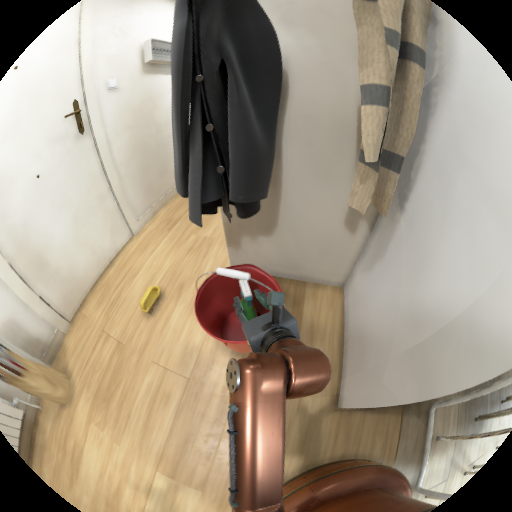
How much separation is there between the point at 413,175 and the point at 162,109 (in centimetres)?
176.2

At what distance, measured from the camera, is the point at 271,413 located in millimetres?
161

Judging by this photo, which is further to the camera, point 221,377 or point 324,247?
point 324,247

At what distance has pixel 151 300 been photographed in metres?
0.806

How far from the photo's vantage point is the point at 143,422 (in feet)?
1.413

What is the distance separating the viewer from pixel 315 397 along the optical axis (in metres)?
0.533

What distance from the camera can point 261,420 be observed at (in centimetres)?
15.3

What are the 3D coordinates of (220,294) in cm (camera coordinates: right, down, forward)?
(-13.6, 14.8, 69.6)

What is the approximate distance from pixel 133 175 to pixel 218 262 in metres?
0.941

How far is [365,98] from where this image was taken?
22.5 cm

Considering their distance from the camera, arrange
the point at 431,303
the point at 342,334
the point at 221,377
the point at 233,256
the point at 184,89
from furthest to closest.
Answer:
the point at 233,256 > the point at 342,334 > the point at 221,377 > the point at 184,89 > the point at 431,303

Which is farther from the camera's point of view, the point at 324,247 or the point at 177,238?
the point at 177,238

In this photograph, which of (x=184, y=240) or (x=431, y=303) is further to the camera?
(x=184, y=240)

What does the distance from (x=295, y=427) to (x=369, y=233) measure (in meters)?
0.774

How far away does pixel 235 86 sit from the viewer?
10.78 inches

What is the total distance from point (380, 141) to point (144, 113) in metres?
1.549

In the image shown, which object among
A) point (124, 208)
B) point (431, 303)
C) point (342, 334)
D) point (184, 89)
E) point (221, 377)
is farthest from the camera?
point (124, 208)

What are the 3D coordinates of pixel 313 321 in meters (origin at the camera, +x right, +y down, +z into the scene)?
(0.253, 0.288, 0.761)

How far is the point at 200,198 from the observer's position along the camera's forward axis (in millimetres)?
428

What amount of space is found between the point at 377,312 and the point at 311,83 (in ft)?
2.230

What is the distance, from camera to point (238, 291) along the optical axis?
28.91 inches

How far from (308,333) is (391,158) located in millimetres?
700

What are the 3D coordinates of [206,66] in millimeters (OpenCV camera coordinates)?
(-101, -388, 230)
